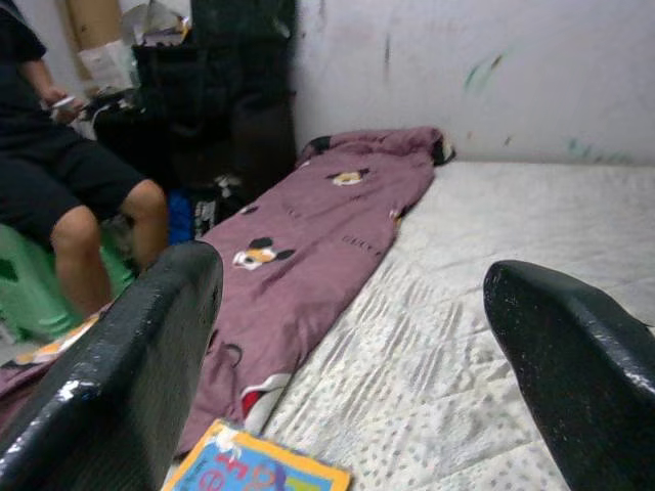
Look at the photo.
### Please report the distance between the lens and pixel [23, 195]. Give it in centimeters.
approximately 99.2 centimeters

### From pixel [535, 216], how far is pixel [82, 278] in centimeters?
approximately 112.6 centimeters

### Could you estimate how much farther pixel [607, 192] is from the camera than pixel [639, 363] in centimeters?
approximately 93.5 centimeters

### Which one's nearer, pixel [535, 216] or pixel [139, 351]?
pixel [139, 351]

